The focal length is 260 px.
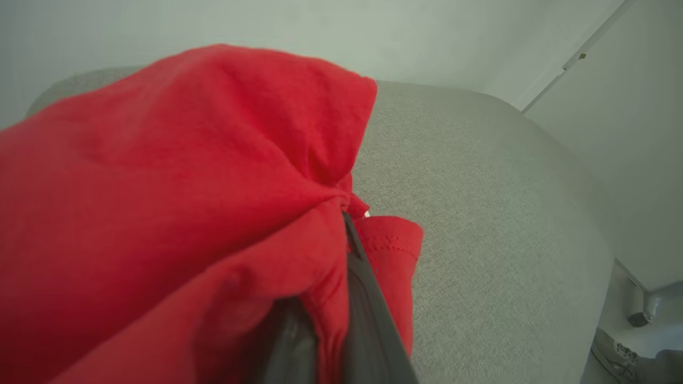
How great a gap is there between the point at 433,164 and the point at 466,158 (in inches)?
3.18

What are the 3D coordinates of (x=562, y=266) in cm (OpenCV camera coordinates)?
(26.0, 6.4, 29.8)

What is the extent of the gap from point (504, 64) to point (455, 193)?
0.57 metres

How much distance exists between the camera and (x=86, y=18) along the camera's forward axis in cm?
23.9

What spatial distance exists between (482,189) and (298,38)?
13.63 inches

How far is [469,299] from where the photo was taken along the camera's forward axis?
0.21 meters

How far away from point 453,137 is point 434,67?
26.9 cm

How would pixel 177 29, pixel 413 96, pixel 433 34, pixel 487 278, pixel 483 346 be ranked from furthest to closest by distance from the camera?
pixel 433 34 → pixel 413 96 → pixel 177 29 → pixel 487 278 → pixel 483 346

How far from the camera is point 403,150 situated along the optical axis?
296mm

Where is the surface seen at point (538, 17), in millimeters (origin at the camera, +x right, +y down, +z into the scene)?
(448, -447, 563)

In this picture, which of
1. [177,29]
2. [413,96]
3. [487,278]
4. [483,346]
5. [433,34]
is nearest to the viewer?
[483,346]

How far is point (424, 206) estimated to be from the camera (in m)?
0.25

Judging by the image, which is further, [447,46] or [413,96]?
[447,46]

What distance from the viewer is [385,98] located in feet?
1.15

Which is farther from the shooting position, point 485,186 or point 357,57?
point 357,57

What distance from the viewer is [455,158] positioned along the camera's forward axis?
34.2 cm

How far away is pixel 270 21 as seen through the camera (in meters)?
0.36

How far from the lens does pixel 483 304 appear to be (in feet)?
0.69

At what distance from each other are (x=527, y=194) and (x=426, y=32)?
1.155 ft

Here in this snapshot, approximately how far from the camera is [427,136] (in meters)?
0.34

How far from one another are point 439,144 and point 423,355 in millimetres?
270

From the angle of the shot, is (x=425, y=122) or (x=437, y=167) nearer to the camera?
(x=437, y=167)

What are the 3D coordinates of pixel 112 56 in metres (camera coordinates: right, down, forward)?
(-0.204, -0.138, 0.217)
